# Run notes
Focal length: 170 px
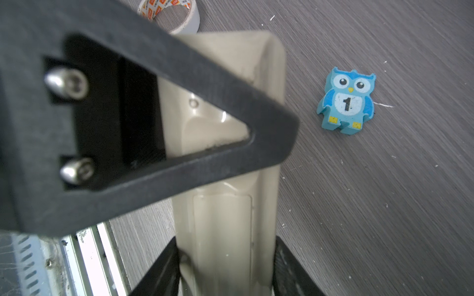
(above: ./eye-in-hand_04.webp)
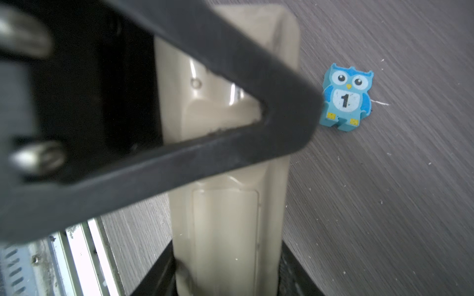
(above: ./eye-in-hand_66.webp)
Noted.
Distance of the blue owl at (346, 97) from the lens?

About 19.4 cm.

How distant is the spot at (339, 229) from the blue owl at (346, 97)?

I'd say 14.2 cm.

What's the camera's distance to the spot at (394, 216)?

About 18.3 cm.

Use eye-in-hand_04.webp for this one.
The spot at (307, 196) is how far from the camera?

19.6 cm or so.

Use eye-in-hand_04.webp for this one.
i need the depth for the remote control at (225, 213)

The depth is 6.4 cm.

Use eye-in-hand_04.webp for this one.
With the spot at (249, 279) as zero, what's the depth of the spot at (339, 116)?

That's about 12.2 cm.

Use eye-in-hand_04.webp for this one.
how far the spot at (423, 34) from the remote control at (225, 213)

It comes to 34.1 cm.

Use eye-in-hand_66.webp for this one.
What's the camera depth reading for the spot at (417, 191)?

18.6 cm or so.

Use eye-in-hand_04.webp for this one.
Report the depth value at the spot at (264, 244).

Somewhere near 7.0 cm.

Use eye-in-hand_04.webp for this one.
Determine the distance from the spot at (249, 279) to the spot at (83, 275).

It's about 25.9 cm.

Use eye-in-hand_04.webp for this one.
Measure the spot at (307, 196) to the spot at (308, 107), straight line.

I get 10.6 cm.

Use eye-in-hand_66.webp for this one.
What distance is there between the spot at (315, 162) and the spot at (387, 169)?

It's about 8.0 cm.

